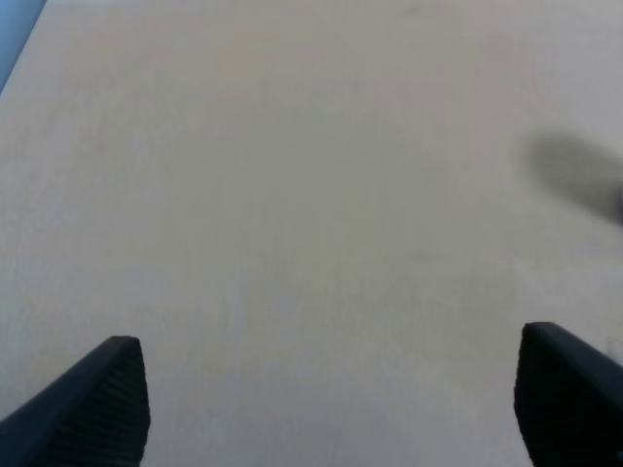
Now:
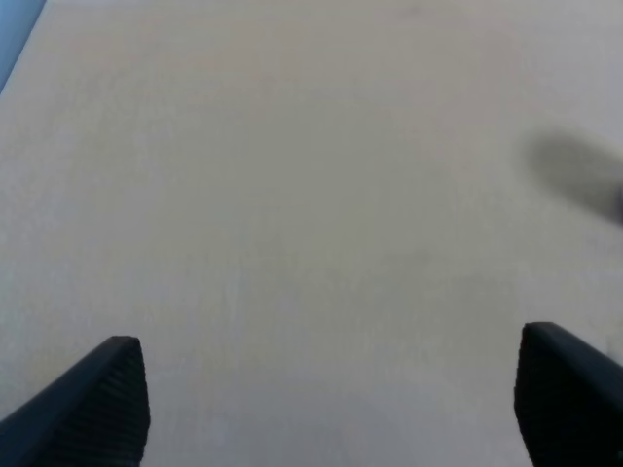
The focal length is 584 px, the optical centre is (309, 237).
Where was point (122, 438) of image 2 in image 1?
on the gripper
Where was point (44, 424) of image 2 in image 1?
on the gripper
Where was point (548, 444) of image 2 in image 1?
on the gripper
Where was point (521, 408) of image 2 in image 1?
on the gripper
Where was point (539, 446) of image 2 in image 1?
on the gripper
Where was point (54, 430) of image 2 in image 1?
on the gripper
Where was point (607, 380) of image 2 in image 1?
on the gripper
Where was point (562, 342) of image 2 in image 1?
on the gripper
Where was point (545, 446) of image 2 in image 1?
on the gripper
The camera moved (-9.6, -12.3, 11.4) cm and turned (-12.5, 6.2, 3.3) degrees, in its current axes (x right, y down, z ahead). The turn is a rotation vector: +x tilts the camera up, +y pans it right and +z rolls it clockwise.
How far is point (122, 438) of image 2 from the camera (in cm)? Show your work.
Match in image 1: it moves with the camera, so can't triangulate
Depth by eye ~ 10.7 cm
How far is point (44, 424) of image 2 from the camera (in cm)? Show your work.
Match in image 1: it moves with the camera, so can't triangulate
Depth by eye ~ 8.5 cm
